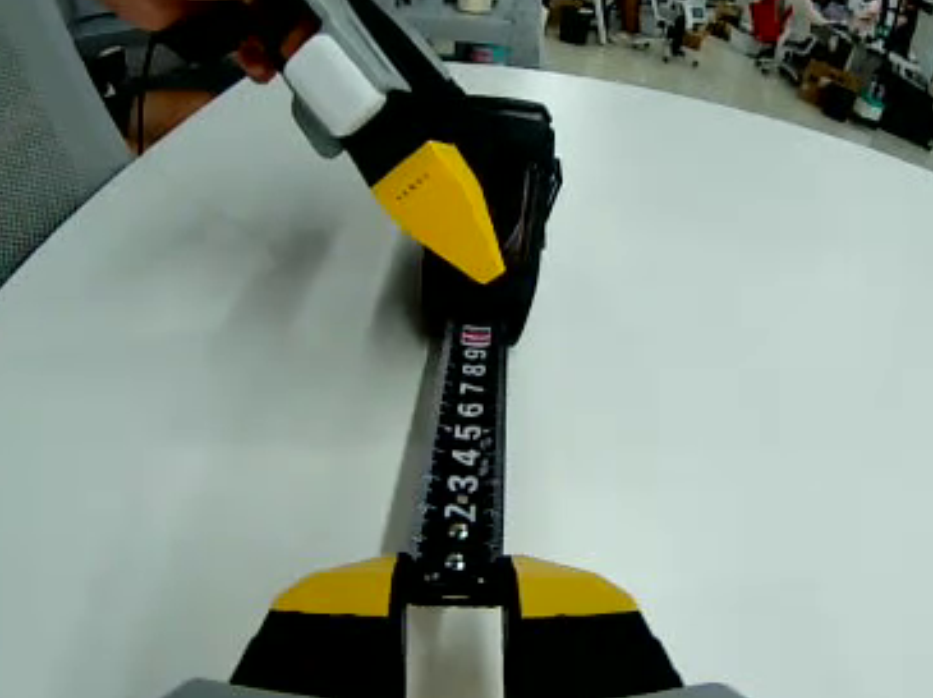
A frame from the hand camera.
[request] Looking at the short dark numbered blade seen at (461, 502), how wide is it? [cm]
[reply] 2 centimeters.
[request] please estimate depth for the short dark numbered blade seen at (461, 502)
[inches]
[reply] 5 inches.
